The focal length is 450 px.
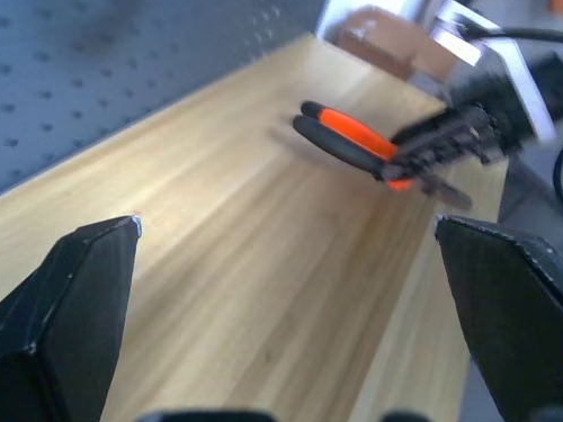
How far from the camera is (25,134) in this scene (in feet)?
0.825

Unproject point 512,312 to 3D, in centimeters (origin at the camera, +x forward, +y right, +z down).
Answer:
(7.9, 4.0, 1.7)

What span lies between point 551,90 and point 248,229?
211mm

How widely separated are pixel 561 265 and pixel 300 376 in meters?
0.189

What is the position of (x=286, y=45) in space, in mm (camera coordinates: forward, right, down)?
(544, 6, -206)

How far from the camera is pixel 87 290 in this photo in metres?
0.073

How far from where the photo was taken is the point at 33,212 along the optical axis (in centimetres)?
25.6

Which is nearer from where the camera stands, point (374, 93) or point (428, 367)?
point (428, 367)

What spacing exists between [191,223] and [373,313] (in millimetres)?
130

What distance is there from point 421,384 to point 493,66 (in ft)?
0.669

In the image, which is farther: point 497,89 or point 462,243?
point 497,89

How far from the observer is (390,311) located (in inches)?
11.59

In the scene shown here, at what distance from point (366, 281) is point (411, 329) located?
4.0 centimetres

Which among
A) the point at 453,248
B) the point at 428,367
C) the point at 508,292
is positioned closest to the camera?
the point at 508,292

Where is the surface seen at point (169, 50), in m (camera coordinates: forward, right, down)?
(0.333, -0.086, -0.124)

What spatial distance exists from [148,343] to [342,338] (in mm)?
113

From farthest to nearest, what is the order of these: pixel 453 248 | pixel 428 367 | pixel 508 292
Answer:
pixel 428 367, pixel 453 248, pixel 508 292

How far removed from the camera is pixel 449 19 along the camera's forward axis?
28.2cm

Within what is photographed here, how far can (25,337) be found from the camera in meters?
0.059

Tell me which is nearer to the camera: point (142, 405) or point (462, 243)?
point (462, 243)

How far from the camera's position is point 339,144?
37.5 centimetres

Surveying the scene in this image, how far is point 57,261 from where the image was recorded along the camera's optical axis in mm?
72

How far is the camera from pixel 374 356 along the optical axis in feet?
0.875
